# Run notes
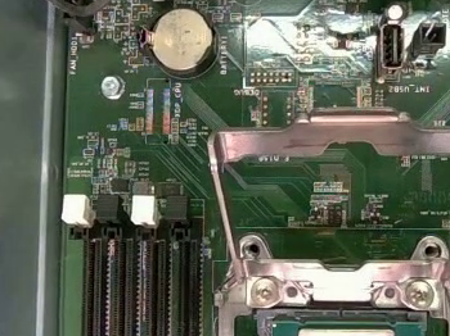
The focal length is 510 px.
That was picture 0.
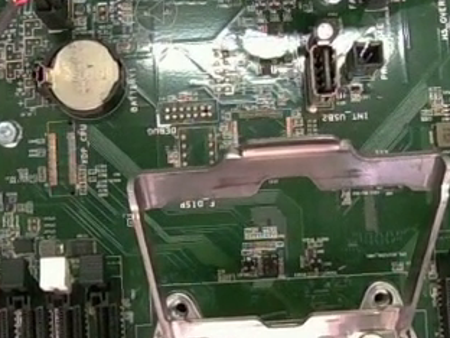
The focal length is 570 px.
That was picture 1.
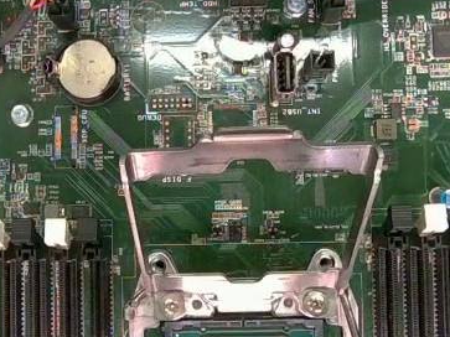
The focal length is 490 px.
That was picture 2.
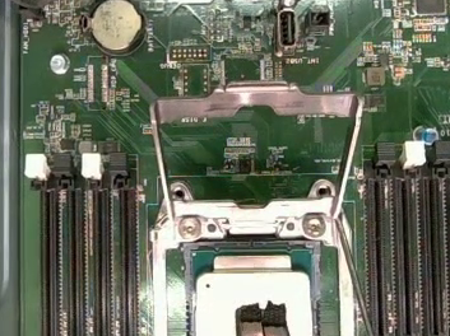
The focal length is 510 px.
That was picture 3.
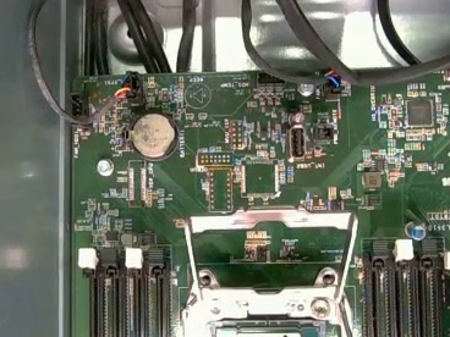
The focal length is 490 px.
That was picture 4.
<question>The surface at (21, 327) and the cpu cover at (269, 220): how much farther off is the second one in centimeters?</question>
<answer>around 3.5 cm</answer>
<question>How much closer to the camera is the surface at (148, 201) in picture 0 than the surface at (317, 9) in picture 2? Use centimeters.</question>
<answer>2.4 cm</answer>
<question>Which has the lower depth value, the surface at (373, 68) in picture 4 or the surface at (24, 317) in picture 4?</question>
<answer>the surface at (24, 317) in picture 4</answer>
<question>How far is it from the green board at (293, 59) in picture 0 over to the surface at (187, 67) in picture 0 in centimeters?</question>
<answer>around 3.4 cm</answer>
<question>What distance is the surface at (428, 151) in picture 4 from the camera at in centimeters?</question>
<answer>around 22.1 cm</answer>
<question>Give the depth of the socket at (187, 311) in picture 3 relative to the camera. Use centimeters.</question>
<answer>around 19.6 cm</answer>
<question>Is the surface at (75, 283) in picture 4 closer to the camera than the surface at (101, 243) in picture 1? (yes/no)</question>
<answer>no</answer>
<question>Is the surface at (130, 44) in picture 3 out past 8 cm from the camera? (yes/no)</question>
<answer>yes</answer>
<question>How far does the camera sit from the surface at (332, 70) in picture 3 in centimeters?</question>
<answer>around 19.5 cm</answer>
